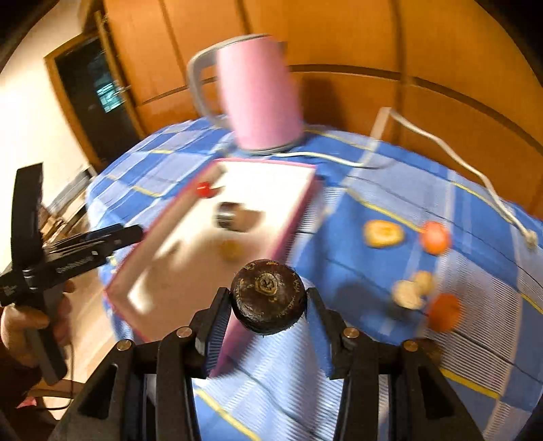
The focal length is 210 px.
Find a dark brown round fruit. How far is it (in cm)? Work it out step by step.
Location: (268, 293)
Endpoints: (234, 312), (300, 279)
Apparent size = √((300 - 234)² + (312 - 279)²) = 74 px
Actual size ≈ 4.2 cm
Depth = focal length × actual size / apparent size = 210 × 4.2 / 74 = 11.9 cm
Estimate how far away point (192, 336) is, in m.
0.074
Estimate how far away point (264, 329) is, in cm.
10.5
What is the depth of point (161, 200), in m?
0.373
